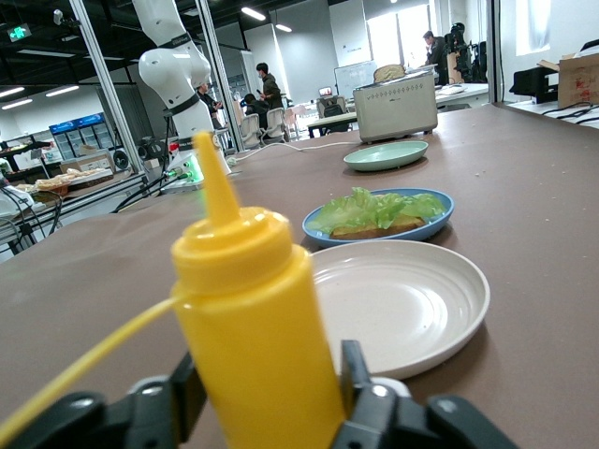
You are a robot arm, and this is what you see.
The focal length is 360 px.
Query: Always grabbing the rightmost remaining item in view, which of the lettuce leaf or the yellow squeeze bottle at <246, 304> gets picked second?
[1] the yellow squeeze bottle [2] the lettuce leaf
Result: [1]
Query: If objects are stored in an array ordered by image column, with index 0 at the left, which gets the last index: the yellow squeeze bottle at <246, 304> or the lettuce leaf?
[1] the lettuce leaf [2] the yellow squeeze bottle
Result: [1]
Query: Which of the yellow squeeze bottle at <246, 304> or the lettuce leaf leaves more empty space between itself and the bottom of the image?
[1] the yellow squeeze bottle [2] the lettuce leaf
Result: [2]
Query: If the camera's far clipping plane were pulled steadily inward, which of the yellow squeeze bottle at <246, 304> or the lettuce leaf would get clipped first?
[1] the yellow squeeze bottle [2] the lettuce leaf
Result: [2]
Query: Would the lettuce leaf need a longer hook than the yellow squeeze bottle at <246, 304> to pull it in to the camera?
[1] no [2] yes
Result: [2]
